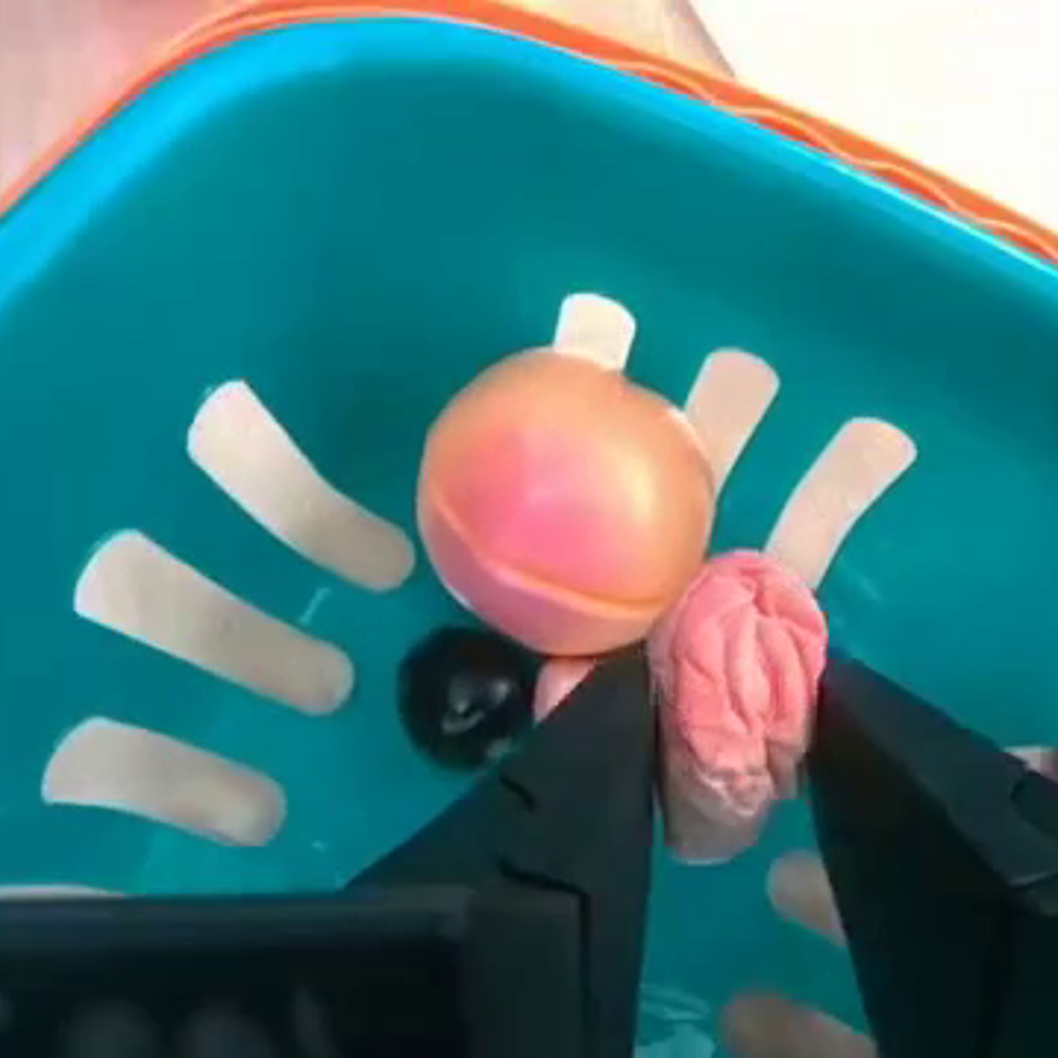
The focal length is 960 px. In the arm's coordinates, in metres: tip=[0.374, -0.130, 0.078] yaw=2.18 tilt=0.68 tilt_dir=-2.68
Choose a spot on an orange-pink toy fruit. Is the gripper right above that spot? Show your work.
Orange-pink toy fruit: pixel (562, 486)
Spot straight below the gripper: (749, 692)
Offset right in the image ≈ -0.022 m
Offset up in the image ≈ 0.038 m
Image right, in the arm's axes = (cos(yaw), sin(yaw)) = (cos(2.18), sin(2.18)) = (-0.572, 0.820)
Image up, in the arm's axes = (-sin(yaw), cos(yaw)) = (-0.820, -0.572)
Move = offset right · image right + offset up · image up = -0.022 · (-0.572, 0.820) + 0.038 · (-0.820, -0.572) = (-0.019, -0.040) m
Goal = tip + move = (0.374, -0.130) + (-0.019, -0.040) = (0.355, -0.170) m
Distance to move = √((-0.019)² + (-0.040)²) = 0.044 m
Lined up (within 0.02 m)? 0.044 ≥ 0.02, so no
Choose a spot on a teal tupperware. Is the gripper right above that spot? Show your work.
Teal tupperware: pixel (321, 230)
Spot straight below the gripper: (749, 692)
Offset right in the image ≈ -0.060 m
Offset up in the image ≈ 0.073 m
Image right, in the arm's axes = (cos(yaw), sin(yaw)) = (cos(2.18), sin(2.18)) = (-0.572, 0.820)
Image up, in the arm's axes = (-sin(yaw), cos(yaw)) = (-0.820, -0.572)
Move = offset right · image right + offset up · image up = -0.060 · (-0.572, 0.820) + 0.073 · (-0.820, -0.572) = (-0.026, -0.091) m
Goal = tip + move = (0.374, -0.130) + (-0.026, -0.091) = (0.348, -0.221) m
Distance to move = √((-0.026)² + (-0.091)²) = 0.095 m
Lined up (within 0.02 m)? 0.095 ≥ 0.02, so no
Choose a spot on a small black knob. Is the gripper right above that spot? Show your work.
Small black knob: pixel (471, 671)
Spot straight below the gripper: (749, 692)
Offset right in the image ≈ -0.036 m
Offset up in the image ≈ 0.013 m
Image right, in the arm's axes = (cos(yaw), sin(yaw)) = (cos(2.18), sin(2.18)) = (-0.572, 0.820)
Image up, in the arm's axes = (-sin(yaw), cos(yaw)) = (-0.820, -0.572)
Move = offset right · image right + offset up · image up = -0.036 · (-0.572, 0.820) + 0.013 · (-0.820, -0.572) = (0.010, -0.037) m
Goal = tip + move = (0.374, -0.130) + (0.010, -0.037) = (0.384, -0.167) m
Distance to move = √(0.010² + (-0.037)²) = 0.038 m
Lined up (within 0.02 m)? 0.038 ≥ 0.02, so no
